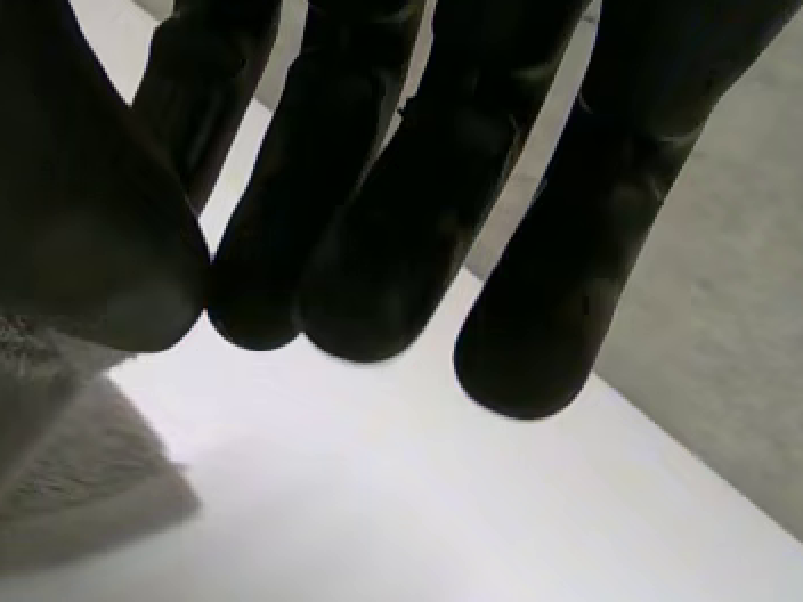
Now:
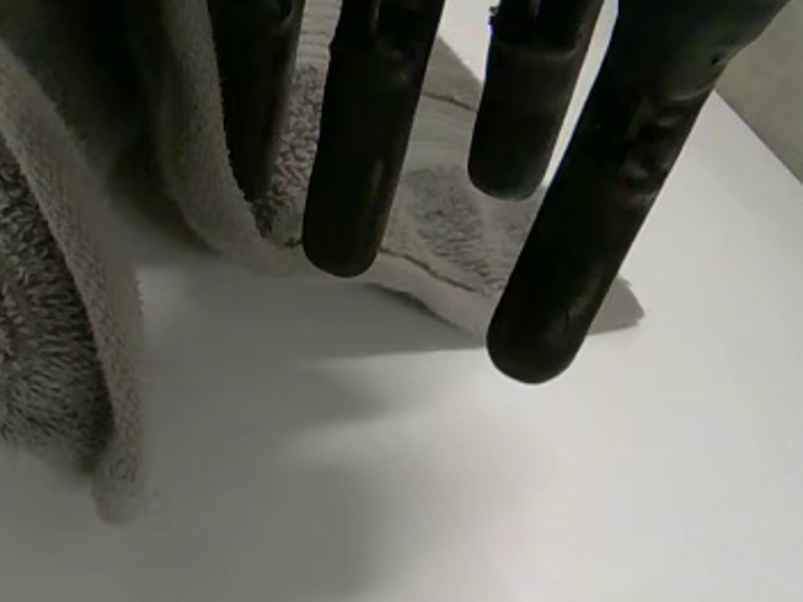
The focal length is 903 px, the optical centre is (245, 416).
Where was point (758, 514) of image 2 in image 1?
out of view
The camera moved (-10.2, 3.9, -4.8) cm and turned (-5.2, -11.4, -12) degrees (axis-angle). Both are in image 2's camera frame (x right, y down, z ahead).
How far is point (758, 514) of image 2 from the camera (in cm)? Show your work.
Same point in image 1: out of view, so can't triangulate
Depth: about 28.7 cm
